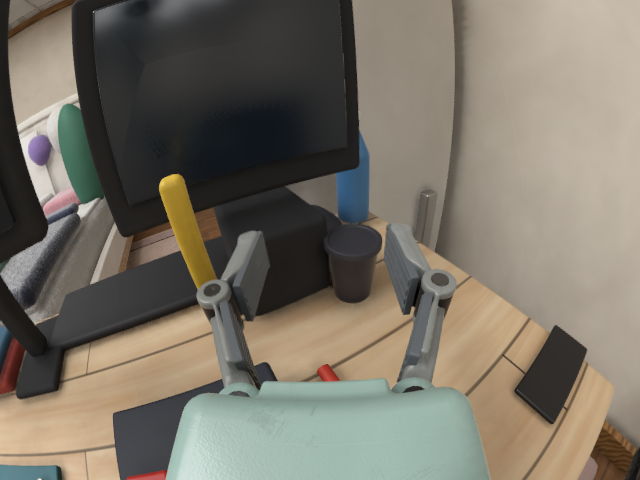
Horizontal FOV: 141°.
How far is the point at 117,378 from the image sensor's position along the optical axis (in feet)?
0.768

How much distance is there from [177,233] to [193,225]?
0.011m

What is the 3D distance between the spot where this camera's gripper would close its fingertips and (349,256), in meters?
0.155

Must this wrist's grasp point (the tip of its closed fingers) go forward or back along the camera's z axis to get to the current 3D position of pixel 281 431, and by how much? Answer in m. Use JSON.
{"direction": "back", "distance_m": 0.093}

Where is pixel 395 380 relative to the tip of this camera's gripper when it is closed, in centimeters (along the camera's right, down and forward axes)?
(7.8, 14.2, 10.5)

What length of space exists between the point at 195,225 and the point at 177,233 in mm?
12

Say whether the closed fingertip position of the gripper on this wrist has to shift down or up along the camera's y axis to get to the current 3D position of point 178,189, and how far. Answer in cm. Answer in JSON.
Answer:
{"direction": "up", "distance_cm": 3.5}

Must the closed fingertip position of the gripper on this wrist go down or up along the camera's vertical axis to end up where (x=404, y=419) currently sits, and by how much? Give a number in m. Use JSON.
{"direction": "down", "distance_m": 0.029}

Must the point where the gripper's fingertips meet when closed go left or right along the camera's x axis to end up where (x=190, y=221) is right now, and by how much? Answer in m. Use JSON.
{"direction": "left", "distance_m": 0.076}

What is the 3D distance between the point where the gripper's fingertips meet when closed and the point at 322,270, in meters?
0.211

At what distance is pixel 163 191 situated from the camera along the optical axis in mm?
118

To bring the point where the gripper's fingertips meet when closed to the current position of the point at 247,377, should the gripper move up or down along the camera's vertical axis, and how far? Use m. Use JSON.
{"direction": "down", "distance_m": 0.037}

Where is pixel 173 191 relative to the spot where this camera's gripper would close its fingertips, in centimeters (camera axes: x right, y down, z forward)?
(-8.0, -3.4, -1.5)

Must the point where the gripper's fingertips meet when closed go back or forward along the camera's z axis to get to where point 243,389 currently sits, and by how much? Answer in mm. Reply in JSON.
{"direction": "back", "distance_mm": 73}

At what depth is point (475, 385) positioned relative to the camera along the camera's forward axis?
0.217 meters

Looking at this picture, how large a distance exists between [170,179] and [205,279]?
0.067 meters

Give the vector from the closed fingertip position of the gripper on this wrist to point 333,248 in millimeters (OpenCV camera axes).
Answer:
(13, 1, 164)

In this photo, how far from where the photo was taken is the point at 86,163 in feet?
4.105

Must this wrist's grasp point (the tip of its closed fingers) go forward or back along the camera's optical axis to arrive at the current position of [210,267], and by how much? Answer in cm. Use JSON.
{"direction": "forward", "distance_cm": 1.9}

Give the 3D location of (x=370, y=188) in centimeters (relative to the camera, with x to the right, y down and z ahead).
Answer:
(14.0, -14.3, 70.2)
